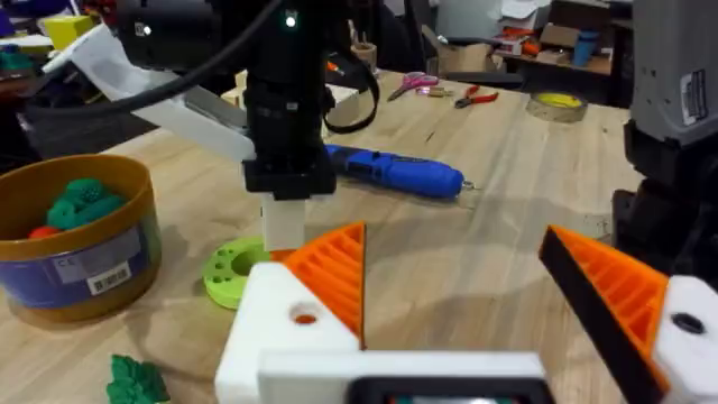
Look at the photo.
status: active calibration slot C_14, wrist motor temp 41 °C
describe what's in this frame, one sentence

A gripper with orange ribbed fingers is over a wooden workbench holding a tub of small objects, a green ring, a blue pen-shaped tool, a roll of tape and some hand tools, with other robot hardware and a cluttered room behind.

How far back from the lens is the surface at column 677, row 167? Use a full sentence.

Looking through the camera, the surface at column 677, row 167 is about 34.7 centimetres away.

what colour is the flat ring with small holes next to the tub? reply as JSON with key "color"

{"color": "green"}

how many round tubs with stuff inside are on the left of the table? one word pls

One

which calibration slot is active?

Slot C_14

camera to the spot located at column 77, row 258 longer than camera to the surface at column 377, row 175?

no

